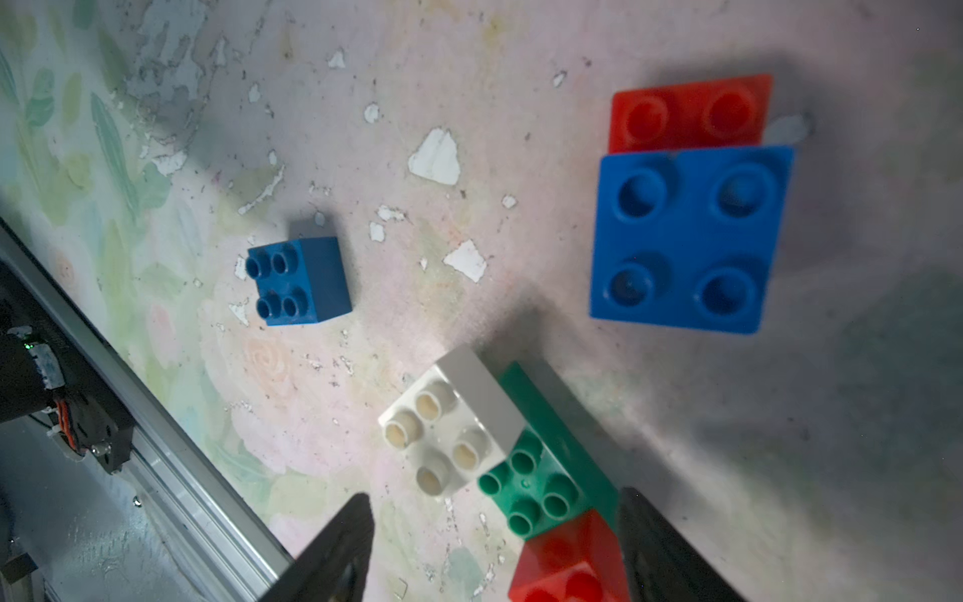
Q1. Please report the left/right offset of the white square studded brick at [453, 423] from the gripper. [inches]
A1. 0.4 in left.

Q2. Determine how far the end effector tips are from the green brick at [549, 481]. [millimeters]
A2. Roughly 27 mm.

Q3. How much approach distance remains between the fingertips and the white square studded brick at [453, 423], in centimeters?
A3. Roughly 1.5 cm.

